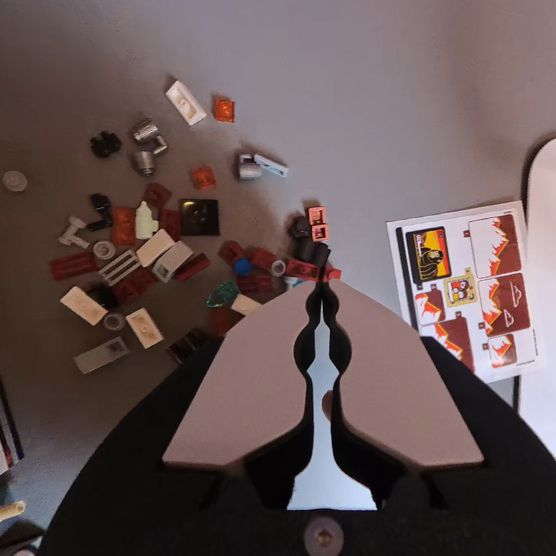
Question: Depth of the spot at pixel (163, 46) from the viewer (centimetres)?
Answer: approximately 16.5 cm

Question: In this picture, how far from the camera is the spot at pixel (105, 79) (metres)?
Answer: approximately 0.161 m

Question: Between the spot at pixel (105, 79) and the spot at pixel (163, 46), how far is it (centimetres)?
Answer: approximately 2.9 cm

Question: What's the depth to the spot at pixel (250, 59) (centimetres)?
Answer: approximately 16.8 cm

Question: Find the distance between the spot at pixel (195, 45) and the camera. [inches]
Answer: approximately 6.5 in

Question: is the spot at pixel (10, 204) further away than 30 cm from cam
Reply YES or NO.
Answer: NO

